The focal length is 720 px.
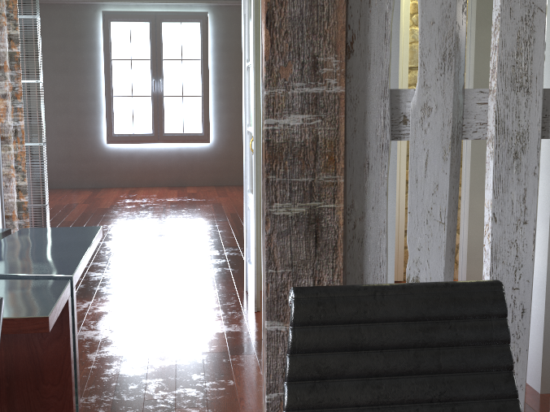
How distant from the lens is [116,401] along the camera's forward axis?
3.29 m

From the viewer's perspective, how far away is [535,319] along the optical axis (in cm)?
341

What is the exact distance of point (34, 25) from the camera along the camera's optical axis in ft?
14.7

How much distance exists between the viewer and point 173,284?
5.36m

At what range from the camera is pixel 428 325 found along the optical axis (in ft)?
4.50

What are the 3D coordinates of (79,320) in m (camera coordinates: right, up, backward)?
(-1.23, -0.72, -4.50)

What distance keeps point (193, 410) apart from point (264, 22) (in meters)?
2.14

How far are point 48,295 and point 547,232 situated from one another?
2.18m

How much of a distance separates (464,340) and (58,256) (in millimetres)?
2342

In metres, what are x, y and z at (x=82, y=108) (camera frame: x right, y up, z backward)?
(-2.94, 1.49, -10.96)

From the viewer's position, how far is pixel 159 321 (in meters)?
4.48

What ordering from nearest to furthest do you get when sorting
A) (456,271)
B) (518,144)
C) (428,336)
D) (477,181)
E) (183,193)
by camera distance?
(428,336) < (518,144) < (477,181) < (456,271) < (183,193)

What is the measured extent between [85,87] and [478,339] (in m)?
10.3

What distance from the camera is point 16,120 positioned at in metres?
4.58

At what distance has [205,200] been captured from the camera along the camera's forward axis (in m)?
9.77

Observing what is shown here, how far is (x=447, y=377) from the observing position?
4.52 ft

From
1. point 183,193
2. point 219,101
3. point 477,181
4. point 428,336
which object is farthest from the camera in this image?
point 219,101

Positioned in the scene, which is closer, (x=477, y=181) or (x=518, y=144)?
(x=518, y=144)

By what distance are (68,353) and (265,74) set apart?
5.74 ft

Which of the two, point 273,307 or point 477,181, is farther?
point 477,181

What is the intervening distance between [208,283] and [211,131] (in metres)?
6.15

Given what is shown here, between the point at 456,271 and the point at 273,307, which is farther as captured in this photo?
the point at 456,271

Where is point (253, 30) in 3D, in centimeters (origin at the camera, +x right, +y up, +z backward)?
(-13, 107, -440)
